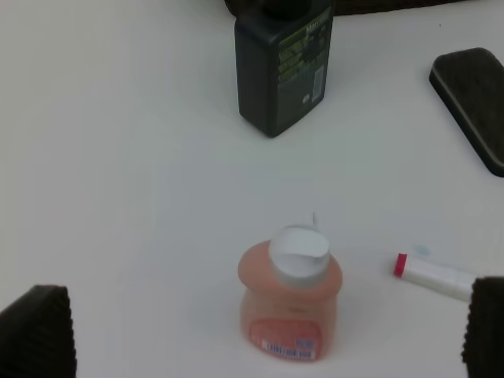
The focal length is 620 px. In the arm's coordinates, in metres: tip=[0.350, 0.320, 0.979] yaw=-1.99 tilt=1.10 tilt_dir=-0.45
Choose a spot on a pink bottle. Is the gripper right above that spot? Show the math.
Pink bottle: pixel (290, 301)
Going straight down, the gripper lands: below the picture
Offset right in the picture ~ 0.024 m
Offset up in the picture ~ 0.081 m
Picture right, in the arm's axes = (cos(yaw), sin(yaw)) = (cos(-1.99), sin(-1.99)) = (-0.407, -0.913)
Picture up, in the arm's axes = (-sin(yaw), cos(yaw)) = (0.913, -0.407)
Move = offset right * picture right + offset up * picture up = 0.024 * (-0.407, -0.913) + 0.081 * (0.913, -0.407) = (0.064, -0.055) m
Target = tip + move = (0.350, 0.320) + (0.064, -0.055) = (0.414, 0.265) m
Distance to move = sqrt(0.064**2 + (-0.055)**2) = 0.084 m
Lined up (within 0.02 m)? 0.084 >= 0.02, so no
